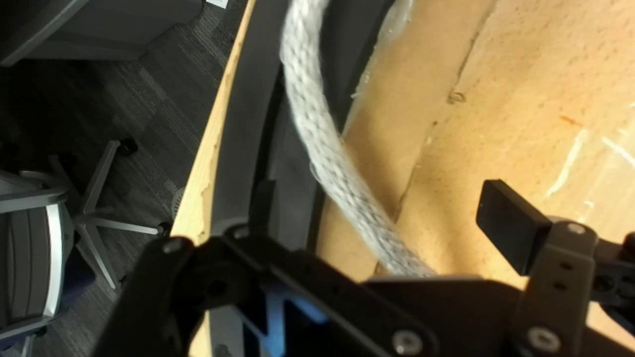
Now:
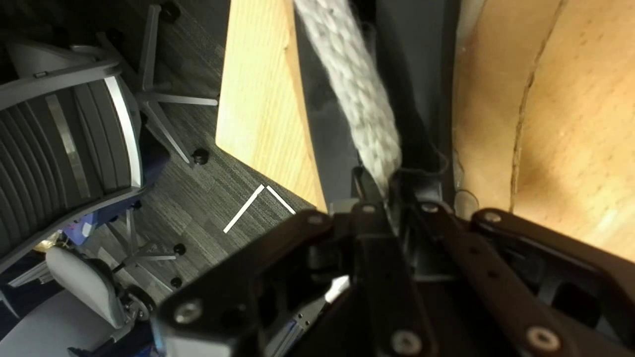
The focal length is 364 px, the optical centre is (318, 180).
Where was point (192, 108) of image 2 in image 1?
[131, 233]
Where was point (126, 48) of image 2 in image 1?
[76, 171]
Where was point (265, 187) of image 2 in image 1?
hidden
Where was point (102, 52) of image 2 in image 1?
[51, 178]
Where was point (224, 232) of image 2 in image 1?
out of view
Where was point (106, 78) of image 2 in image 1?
[48, 206]
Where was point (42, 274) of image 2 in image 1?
out of view
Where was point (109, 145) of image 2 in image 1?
[31, 270]
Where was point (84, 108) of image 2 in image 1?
[15, 233]
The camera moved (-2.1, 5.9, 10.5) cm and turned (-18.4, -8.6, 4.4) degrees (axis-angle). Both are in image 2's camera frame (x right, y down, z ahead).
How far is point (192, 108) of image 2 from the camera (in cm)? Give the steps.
Same point in image 1: (131, 233)
Lens distortion: small
Corrected for the turn = (131, 233) rotated by (18.4, 8.6, -4.4) degrees = (196, 127)
Parallax in y = 127 - 108 = 19 px
Pixels from centre = 127 - 180 = -53 px
Depth = (focal length * move down - pixels from centre * move ahead) / parallax = (364 * 5.9 - (-53) * 10.5) / 19 = (2147.6 - (-556.5)) / 19 = 2704.1 / 19 = 142.3 cm
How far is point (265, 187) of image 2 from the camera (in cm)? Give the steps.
Same point in image 1: hidden, so can't triangulate
Depth ~ 142.8 cm
